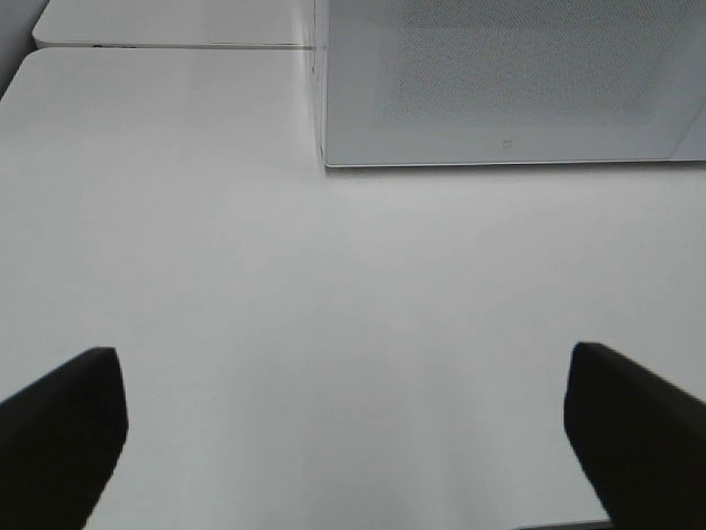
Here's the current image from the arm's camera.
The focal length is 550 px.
distance from camera to the spot at column 391, row 57, in cm? Roughly is fine. Digits only.
=> 42
I'm trying to tell which is farther from the camera, the spot at column 48, row 62 or the spot at column 433, row 228.
=> spot at column 48, row 62
How far does the spot at column 165, row 15 lie from the point of view of this shot, in cm? Roughly is fine. Digits only.
=> 69
Along the viewing direction, how far away is the spot at column 324, row 172, in cm? Roughly is fine. Digits only.
=> 52
closer one? the spot at column 572, row 283 / the spot at column 693, row 145
=> spot at column 572, row 283
